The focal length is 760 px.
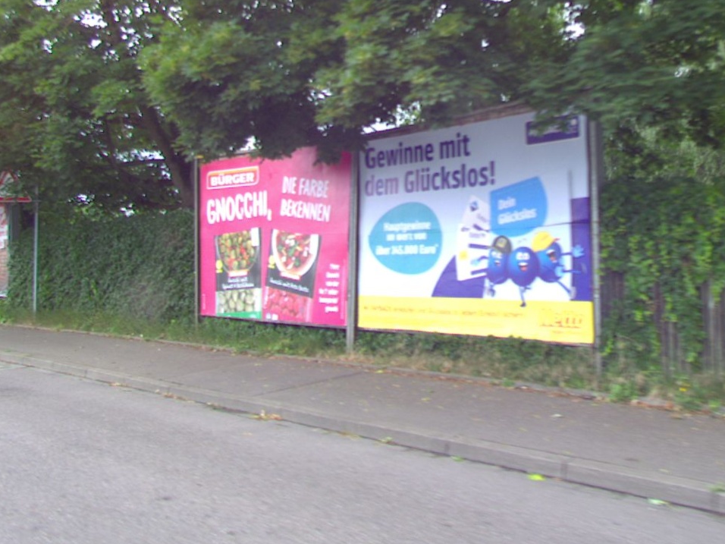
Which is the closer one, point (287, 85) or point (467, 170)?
point (287, 85)

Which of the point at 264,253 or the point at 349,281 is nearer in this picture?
the point at 349,281

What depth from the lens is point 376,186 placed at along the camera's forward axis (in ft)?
33.3

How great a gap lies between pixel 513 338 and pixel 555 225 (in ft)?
4.25

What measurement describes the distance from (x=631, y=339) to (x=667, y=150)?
394cm

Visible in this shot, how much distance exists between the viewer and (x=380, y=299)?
10.0 m

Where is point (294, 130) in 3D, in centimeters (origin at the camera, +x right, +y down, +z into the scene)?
(-80, -163, 889)

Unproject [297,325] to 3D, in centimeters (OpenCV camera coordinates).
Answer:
(-93, 74, 1120)

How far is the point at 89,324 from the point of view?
585 inches

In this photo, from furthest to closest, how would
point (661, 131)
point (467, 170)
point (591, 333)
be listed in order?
1. point (661, 131)
2. point (467, 170)
3. point (591, 333)

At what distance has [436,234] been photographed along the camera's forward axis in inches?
368

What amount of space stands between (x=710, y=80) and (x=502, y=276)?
3212mm

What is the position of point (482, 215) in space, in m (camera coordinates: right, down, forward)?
(1.43, -0.65, 8.84)

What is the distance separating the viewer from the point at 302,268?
11.1 m

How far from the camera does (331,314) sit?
1070cm

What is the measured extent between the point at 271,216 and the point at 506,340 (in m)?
4.66

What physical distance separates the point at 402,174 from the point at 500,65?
3025 mm

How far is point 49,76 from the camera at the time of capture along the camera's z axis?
510 inches

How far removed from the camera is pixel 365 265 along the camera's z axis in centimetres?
1025

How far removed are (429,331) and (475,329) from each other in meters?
0.74

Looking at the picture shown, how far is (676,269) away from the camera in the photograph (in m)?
7.24

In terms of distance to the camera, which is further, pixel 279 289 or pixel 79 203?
pixel 79 203

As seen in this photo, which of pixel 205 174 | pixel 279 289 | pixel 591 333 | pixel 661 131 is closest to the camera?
pixel 591 333
